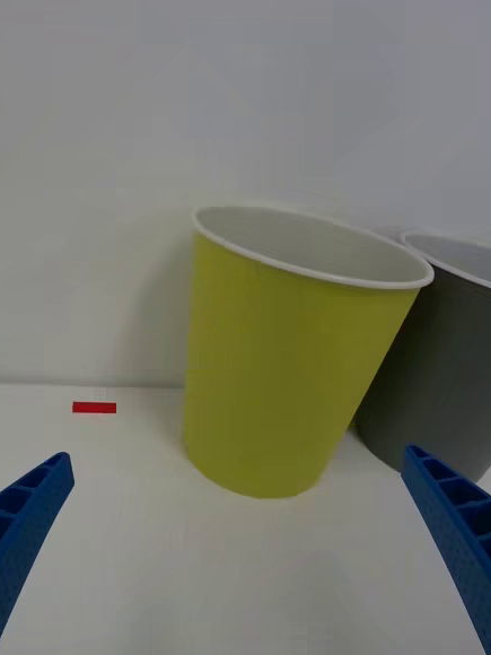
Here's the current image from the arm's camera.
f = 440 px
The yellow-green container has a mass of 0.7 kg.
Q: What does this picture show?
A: It shows a yellow-green container and a dark grey one on a white surface against a pale wall, seen between two blue gripper fingers.
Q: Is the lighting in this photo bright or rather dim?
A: The lighting is rather dim and soft.
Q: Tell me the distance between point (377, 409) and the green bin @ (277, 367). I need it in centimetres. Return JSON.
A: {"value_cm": 20.6}
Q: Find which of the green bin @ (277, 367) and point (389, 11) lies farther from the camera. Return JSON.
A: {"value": "point (389, 11)"}
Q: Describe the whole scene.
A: A yellow-green cup-shaped container with a white rim stands on a white surface, with a similar dark grey one to its right. A small red strip is on the left near where the surface meets a pale wall. Blue gripper fingers show at the lower left and right edges.
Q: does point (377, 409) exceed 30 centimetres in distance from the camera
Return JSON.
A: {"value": true}
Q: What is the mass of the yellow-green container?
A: The yellow-green container has a mass of 0.7 kg.
